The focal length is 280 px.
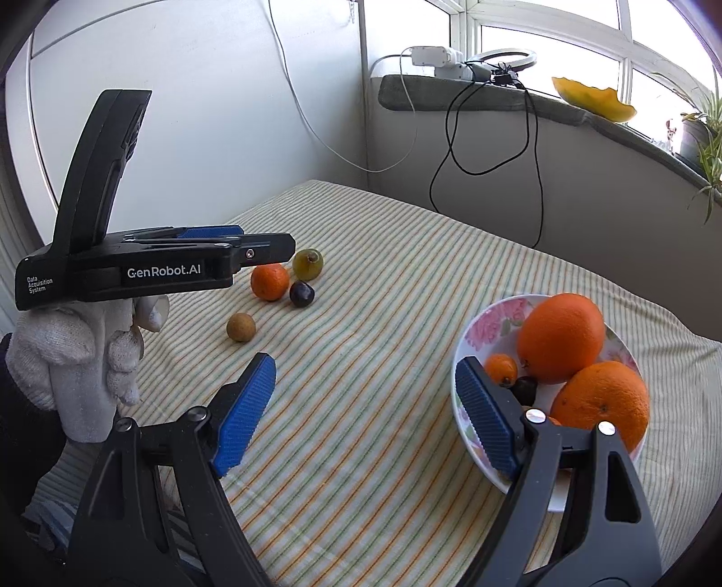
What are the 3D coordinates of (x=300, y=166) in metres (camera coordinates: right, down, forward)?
(-0.120, -0.228, 0.490)

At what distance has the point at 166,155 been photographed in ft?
0.92

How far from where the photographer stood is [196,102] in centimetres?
27.6

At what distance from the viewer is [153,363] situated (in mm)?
209

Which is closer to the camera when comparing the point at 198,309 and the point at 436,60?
the point at 198,309

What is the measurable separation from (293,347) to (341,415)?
0.07m

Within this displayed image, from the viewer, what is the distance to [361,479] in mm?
143

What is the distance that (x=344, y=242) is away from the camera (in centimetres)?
33.6

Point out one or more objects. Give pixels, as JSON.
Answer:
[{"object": "white glove", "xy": [77, 357]}]

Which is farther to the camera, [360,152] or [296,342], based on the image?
[360,152]

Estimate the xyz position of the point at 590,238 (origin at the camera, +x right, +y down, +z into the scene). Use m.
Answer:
(0.440, -0.092, 0.400)

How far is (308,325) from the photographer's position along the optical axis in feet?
0.79

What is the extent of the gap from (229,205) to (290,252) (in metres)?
0.31

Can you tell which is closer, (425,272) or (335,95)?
(425,272)

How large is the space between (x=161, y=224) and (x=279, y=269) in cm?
23.1

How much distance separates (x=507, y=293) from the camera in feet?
0.84

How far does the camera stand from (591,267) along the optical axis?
0.43 metres

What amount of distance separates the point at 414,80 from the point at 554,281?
465mm
